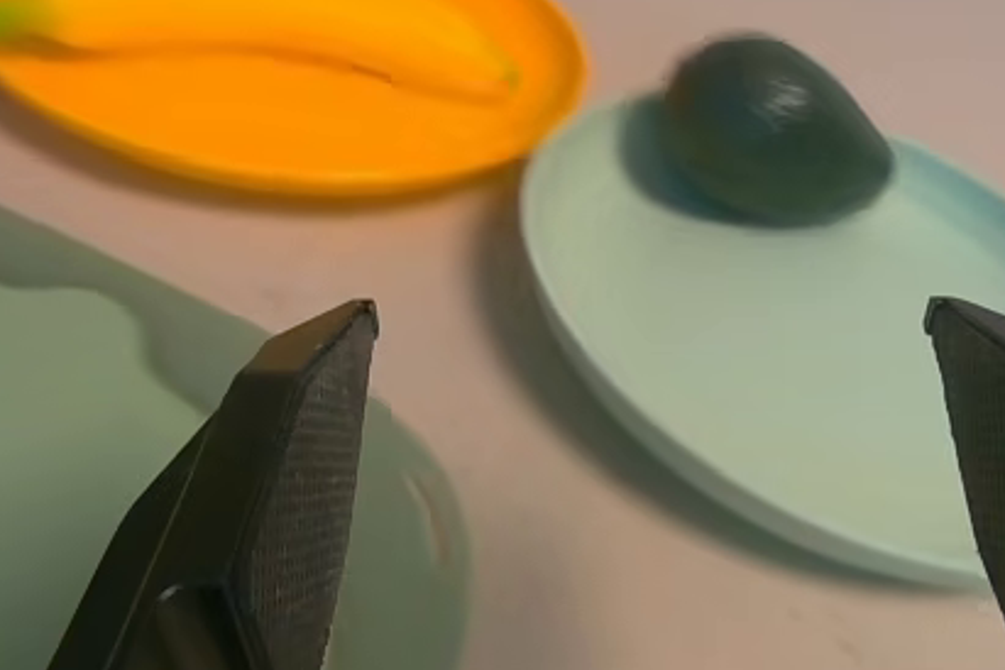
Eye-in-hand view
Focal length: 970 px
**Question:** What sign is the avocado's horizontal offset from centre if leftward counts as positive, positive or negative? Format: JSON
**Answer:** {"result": "negative"}

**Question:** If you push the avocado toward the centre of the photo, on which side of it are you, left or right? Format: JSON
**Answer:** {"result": "right"}

